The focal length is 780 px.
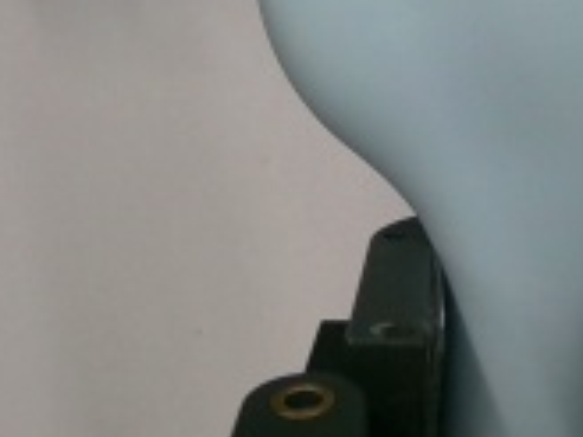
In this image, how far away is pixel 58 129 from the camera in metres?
0.326

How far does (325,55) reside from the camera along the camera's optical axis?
0.247 feet

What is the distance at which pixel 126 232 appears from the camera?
0.995 feet

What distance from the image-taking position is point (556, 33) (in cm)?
6.8

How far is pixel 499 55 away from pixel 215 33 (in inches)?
11.36

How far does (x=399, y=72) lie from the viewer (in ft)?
0.237

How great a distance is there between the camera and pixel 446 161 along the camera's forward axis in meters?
0.073

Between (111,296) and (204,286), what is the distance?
3.2 centimetres

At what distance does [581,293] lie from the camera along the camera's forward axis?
7.6 centimetres

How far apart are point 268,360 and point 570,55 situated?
221mm

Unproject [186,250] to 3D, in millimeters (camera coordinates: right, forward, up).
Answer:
(-37, 298, -12)

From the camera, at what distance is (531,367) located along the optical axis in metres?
0.079

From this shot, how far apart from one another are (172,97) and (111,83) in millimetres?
25

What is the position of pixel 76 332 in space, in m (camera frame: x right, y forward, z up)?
(-0.072, 0.286, -0.039)

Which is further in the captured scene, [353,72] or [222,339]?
[222,339]

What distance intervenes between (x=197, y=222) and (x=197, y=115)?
0.049 metres

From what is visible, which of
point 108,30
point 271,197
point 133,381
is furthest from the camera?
point 108,30

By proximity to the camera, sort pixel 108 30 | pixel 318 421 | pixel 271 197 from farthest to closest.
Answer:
1. pixel 108 30
2. pixel 271 197
3. pixel 318 421

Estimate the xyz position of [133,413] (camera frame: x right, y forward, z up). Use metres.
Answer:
(-0.051, 0.271, -0.065)

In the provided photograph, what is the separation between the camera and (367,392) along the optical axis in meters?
0.071

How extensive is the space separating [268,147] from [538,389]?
0.805 ft

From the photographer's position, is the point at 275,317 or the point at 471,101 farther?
the point at 275,317

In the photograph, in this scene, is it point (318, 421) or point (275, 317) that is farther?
point (275, 317)
